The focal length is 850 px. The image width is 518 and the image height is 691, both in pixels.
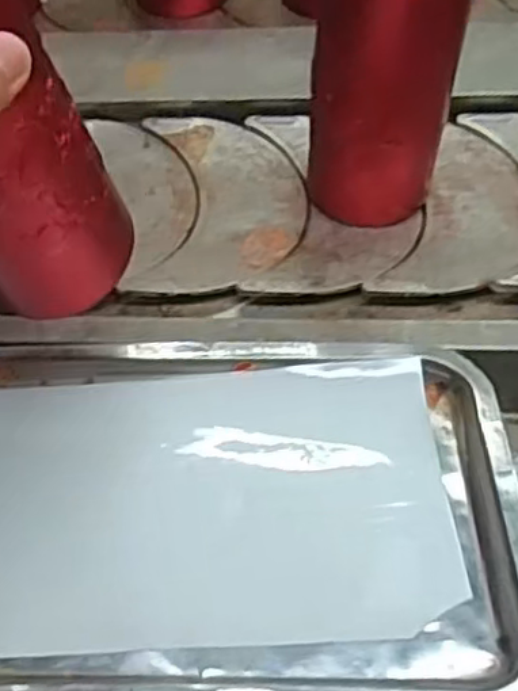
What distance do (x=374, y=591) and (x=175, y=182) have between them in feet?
1.08

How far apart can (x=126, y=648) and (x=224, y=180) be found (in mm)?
345

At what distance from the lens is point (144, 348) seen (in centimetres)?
48.4

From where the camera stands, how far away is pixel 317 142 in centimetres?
55.7

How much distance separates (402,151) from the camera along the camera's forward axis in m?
0.55

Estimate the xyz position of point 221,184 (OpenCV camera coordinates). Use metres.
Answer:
(-0.028, -0.112, 0.605)

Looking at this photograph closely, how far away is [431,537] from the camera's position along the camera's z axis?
1.355ft

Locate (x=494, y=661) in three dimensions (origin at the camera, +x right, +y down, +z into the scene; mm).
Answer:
(100, 137, 367)

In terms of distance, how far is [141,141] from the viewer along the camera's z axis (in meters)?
0.62

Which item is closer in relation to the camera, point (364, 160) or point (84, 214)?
point (84, 214)

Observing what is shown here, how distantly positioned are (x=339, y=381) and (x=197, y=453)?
0.285 feet

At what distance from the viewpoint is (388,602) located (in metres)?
0.39

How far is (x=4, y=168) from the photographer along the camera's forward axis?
0.34m

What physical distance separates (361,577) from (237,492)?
7.4cm

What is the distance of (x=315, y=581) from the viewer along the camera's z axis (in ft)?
1.32

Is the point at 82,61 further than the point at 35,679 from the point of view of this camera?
Yes

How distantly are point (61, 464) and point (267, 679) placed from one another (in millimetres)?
152

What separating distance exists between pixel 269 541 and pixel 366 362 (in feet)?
0.39

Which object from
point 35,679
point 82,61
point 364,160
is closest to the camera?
point 35,679

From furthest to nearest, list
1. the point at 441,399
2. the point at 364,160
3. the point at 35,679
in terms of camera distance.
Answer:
the point at 364,160 > the point at 441,399 > the point at 35,679

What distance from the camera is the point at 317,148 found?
1.837 feet

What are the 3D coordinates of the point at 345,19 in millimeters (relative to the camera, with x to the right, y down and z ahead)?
(45, -178, 485)

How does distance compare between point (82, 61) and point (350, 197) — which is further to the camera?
point (82, 61)
